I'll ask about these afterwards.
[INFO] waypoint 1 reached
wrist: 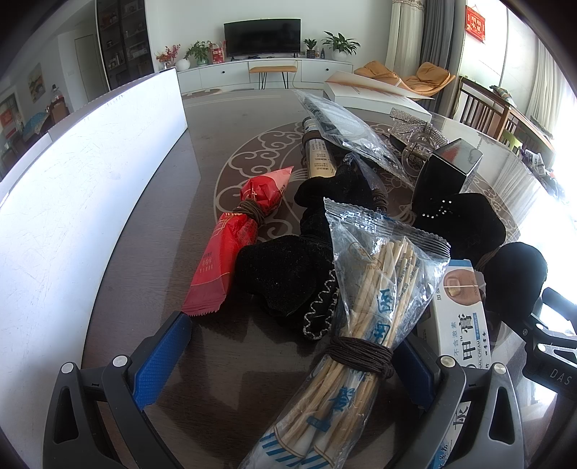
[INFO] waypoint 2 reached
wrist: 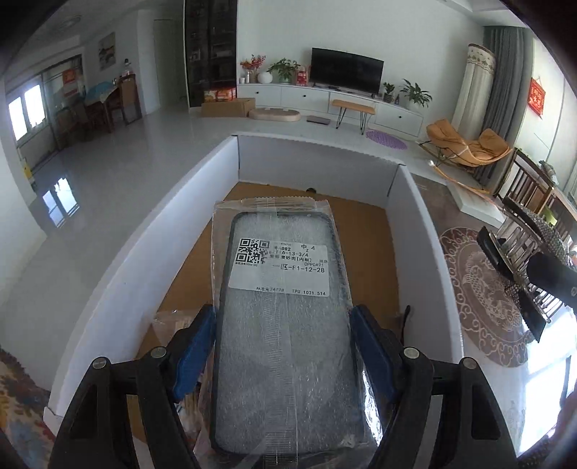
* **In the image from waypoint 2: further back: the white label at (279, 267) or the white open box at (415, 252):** The white open box.
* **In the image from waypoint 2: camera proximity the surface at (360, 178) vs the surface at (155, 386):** The surface at (155, 386).
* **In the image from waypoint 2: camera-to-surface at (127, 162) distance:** 170 centimeters.
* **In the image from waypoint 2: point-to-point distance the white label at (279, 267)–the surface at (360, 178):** 30 centimeters.
